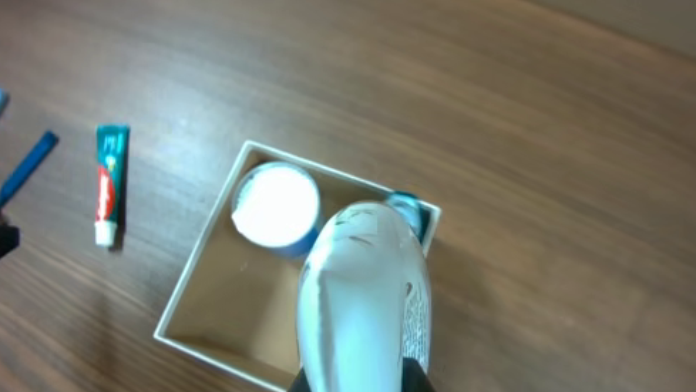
Question: Between point column 681, row 235 and point column 17, row 94, how much farther out is the latter, in centimeters? Leave out the unit.
Answer: 11.6

Question: What is the distance between the camera and point column 494, row 101, in centimeters? Leave out the unit.
Answer: 53.1

Question: So how far away from us is point column 14, row 210 in this picture, in centimeters? Leave out the unit.
Answer: 53.7

Question: For this image, determine the depth of point column 175, row 194. Give it in centimeters. Leave out the unit.
Answer: 52.7

